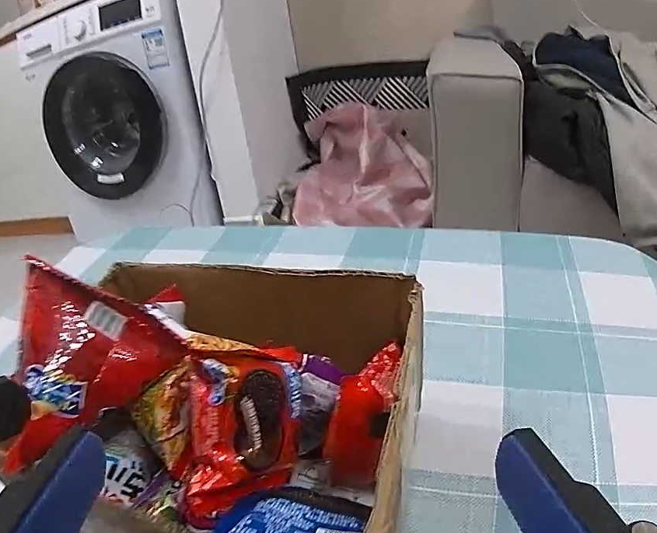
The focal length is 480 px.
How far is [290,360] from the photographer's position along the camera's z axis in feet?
0.719

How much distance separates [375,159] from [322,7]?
0.664m

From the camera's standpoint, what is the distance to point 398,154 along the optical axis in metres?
1.565

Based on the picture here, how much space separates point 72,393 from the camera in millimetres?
169

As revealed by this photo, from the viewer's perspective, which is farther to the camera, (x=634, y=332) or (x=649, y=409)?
(x=634, y=332)

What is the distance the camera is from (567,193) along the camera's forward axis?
922 mm

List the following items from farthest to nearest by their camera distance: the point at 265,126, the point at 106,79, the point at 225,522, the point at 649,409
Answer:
the point at 265,126
the point at 106,79
the point at 649,409
the point at 225,522

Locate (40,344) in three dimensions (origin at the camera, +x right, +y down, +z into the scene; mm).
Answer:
(-118, 31, 168)

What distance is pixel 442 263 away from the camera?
0.432m

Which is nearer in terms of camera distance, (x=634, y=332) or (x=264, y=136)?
(x=634, y=332)

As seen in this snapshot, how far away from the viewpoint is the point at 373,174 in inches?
60.36

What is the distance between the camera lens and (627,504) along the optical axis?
205 mm

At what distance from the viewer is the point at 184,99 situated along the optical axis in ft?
4.168

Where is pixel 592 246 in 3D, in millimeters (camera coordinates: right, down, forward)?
(269, -24, 431)

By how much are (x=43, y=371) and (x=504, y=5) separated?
1.682 metres

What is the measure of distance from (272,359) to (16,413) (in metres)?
0.120

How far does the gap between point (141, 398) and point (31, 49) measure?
159.8cm

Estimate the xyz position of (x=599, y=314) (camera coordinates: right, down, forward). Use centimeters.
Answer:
(22.3, 3.5, 34.4)

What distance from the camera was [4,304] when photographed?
1424 millimetres

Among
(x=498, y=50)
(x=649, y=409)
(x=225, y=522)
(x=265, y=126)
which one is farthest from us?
(x=265, y=126)

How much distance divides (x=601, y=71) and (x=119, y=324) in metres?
1.240

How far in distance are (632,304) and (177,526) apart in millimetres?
385
